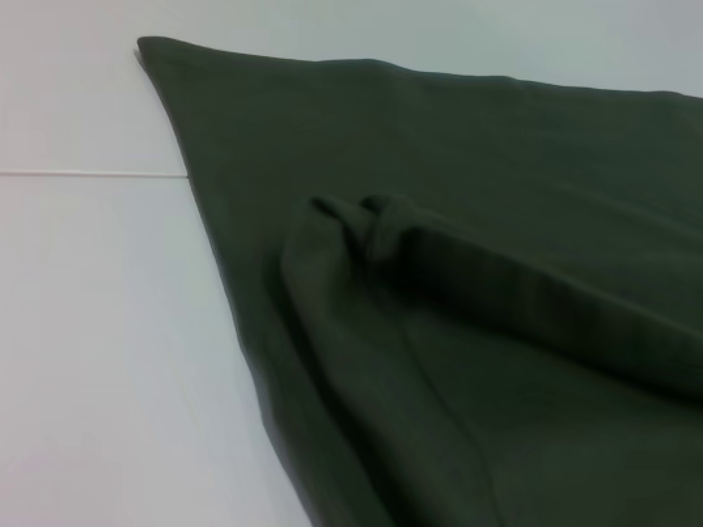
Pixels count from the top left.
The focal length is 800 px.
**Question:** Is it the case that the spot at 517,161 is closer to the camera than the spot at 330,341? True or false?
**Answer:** false

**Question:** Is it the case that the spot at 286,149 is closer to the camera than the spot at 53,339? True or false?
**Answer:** false

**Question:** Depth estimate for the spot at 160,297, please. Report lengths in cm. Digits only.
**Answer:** 28.1

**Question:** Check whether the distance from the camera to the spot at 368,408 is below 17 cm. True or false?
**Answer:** false

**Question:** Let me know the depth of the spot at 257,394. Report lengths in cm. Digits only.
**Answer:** 25.5

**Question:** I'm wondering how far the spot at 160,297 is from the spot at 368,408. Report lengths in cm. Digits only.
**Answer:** 8.6

